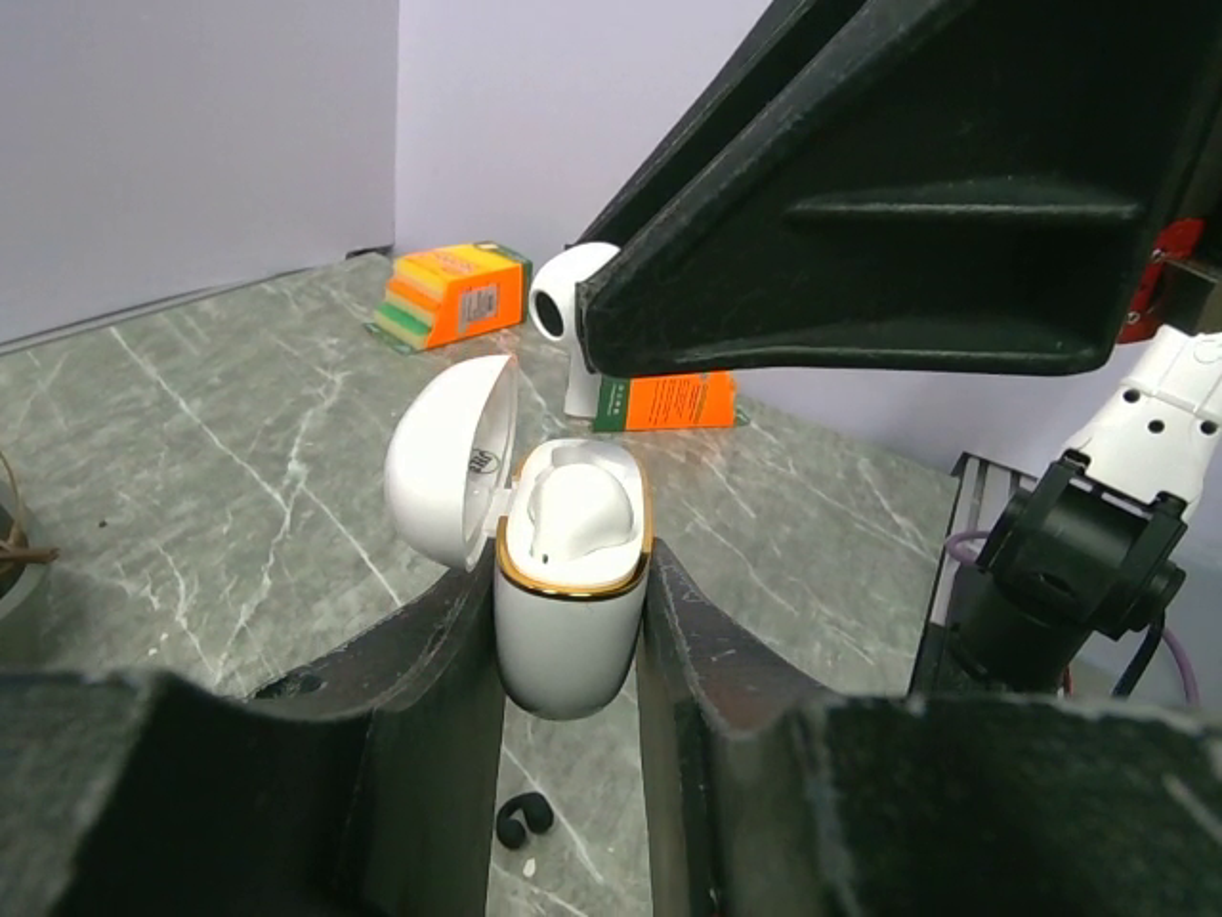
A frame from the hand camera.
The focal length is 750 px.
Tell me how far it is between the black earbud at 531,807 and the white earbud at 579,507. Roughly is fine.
286 mm.
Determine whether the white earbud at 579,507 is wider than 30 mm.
Nope.
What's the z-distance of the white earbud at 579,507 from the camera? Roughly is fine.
107 mm.
